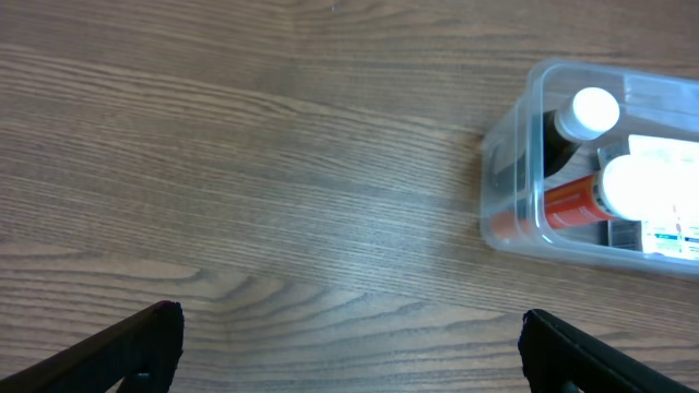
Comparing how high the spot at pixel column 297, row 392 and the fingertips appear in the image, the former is lower.
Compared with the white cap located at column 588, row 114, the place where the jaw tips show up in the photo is lower.
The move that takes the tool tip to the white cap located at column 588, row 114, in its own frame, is 14.4 cm to the right, 2.4 cm up and 14.3 cm forward.
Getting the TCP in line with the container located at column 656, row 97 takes 22.6 cm to the right and 2.4 cm up.
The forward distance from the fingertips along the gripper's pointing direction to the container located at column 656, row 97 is 19.6 cm.
